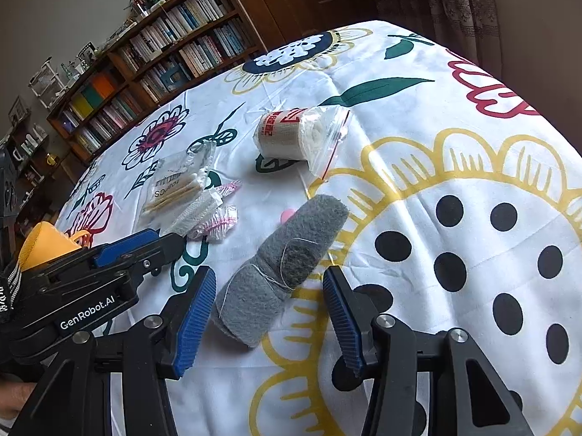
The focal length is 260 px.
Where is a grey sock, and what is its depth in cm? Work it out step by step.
Location: (291, 252)
Opposite edges: (258, 249), (302, 281)
Apparent size = √((302 - 258)² + (281 - 249)²) = 54 px
Actual size ≈ 2.7 cm
Distance = focal length · actual size / apparent size = 260 · 2.7 / 54 = 13.0 cm
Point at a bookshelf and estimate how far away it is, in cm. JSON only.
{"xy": [202, 31], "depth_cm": 120.2}
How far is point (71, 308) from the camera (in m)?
0.086
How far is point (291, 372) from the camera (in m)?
0.104
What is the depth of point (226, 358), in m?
0.121
